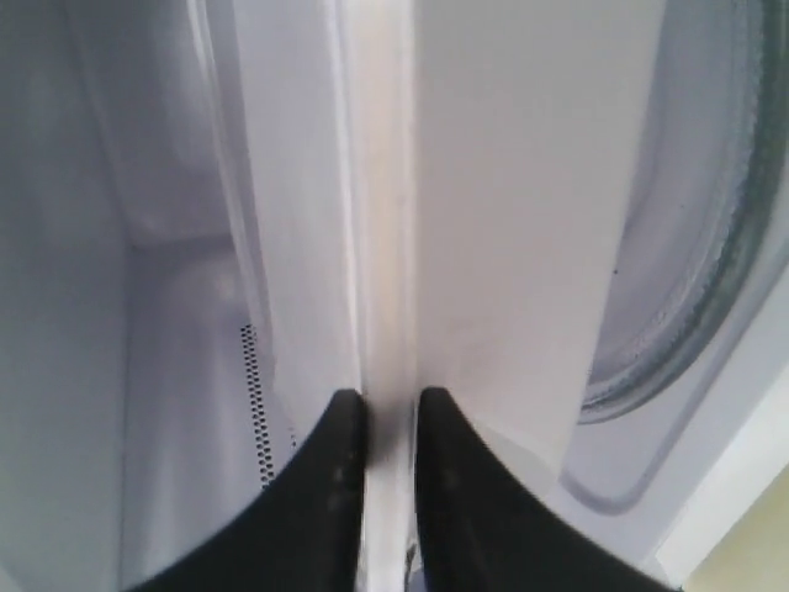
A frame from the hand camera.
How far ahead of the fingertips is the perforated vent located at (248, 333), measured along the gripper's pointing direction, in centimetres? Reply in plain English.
The fingertips would draw level with the perforated vent located at (248, 333) after a forward move of 22.1 cm.

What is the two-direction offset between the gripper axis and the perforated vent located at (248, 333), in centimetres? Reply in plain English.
The in-plane displacement from the gripper axis to the perforated vent located at (248, 333) amounts to 8.1 cm to the left and 8.7 cm down.

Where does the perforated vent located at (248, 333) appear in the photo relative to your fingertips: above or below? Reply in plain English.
The perforated vent located at (248, 333) appears above the fingertips in the photo.

